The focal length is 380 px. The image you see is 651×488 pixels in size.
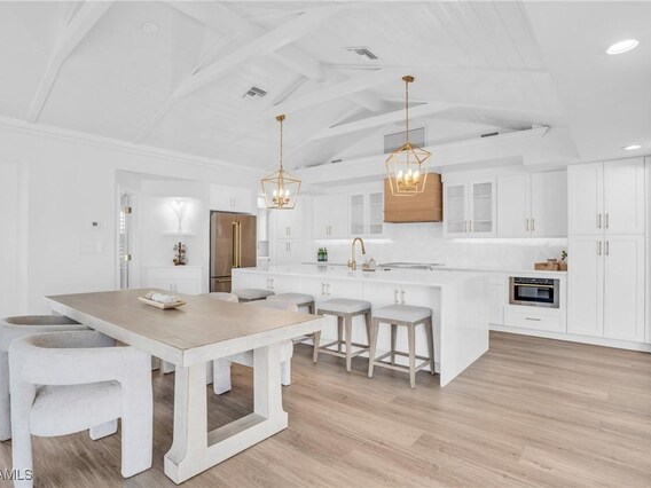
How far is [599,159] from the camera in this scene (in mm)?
4689

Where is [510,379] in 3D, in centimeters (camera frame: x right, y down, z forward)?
(166, 122, 346)

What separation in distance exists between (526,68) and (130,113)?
14.4 ft

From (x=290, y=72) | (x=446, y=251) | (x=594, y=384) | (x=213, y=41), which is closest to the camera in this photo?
(x=594, y=384)

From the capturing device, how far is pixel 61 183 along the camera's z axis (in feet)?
15.6

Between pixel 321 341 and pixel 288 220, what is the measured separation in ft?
15.0

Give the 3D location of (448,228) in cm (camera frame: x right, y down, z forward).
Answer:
(200, -25, 623)

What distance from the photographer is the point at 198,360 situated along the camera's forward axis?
1.74 meters

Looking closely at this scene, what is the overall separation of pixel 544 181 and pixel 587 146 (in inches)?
54.3

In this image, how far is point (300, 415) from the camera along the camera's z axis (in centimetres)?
269

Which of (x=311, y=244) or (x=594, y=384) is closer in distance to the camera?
(x=594, y=384)

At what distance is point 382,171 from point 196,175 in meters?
3.13

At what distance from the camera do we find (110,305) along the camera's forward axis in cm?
283

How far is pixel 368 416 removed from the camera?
106 inches

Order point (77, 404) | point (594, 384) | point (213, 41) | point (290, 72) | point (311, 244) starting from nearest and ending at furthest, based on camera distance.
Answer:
point (77, 404) < point (594, 384) < point (213, 41) < point (290, 72) < point (311, 244)

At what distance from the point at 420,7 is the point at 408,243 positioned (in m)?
4.63

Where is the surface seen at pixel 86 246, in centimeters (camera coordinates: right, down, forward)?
(-313, 4, 495)

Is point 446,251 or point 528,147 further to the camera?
point 446,251

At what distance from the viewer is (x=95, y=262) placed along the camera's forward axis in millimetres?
5047

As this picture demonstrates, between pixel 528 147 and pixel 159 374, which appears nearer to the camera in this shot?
pixel 159 374

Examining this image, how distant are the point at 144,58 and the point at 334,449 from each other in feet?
13.3

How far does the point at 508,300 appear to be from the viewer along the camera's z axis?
537cm

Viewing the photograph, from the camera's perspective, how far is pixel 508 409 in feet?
9.28
